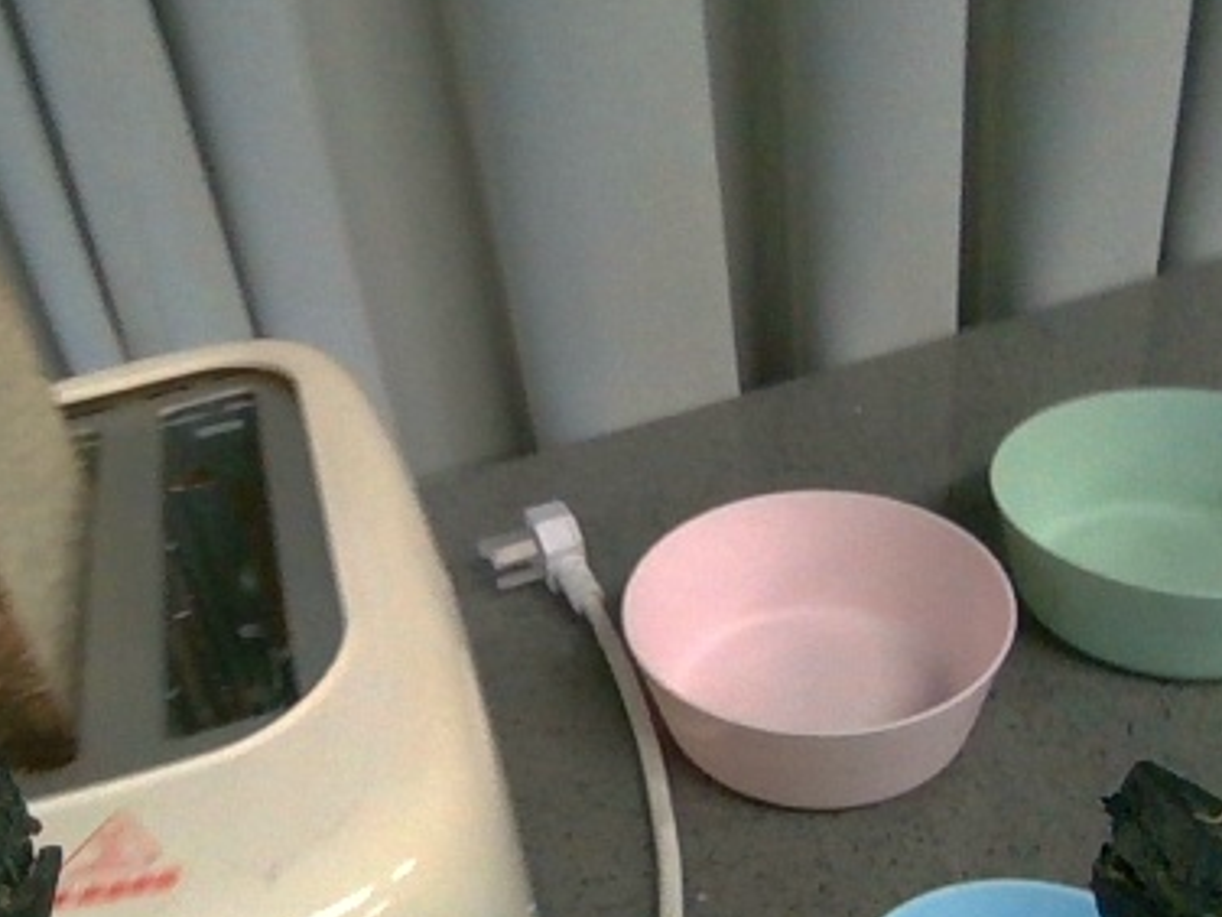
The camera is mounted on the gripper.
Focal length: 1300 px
Could you check if the pink bowl at pixel column 814, row 632 is to the left or right of the green bowl at pixel column 1197, row 534 in this image? Answer in JSON.
=> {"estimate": "left"}
Quick check: is the pink bowl at pixel column 814, row 632 narrow enough for fingers that open to 6.1 in? Answer in JSON.
=> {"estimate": true}
